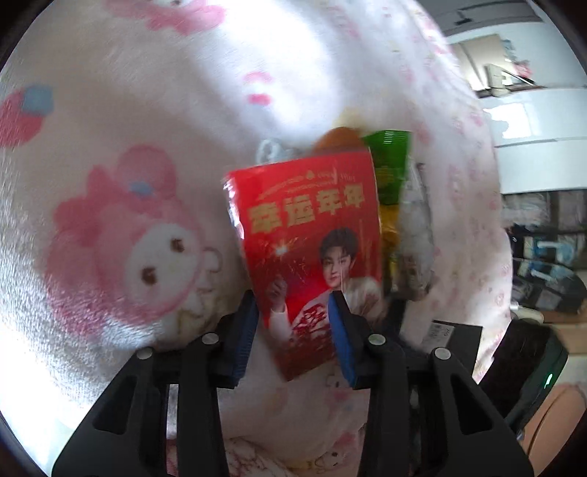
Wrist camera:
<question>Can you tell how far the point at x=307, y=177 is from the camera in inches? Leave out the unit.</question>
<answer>3.7</answer>
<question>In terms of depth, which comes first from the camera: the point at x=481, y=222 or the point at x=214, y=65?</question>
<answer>point at x=214, y=65</answer>
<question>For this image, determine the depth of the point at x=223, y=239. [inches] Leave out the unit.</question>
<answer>3.8</answer>
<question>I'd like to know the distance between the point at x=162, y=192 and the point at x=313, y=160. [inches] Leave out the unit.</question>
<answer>2.6</answer>
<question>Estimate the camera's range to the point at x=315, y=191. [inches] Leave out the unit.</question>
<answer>3.8</answer>
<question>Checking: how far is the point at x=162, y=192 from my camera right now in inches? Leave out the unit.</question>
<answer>3.1</answer>
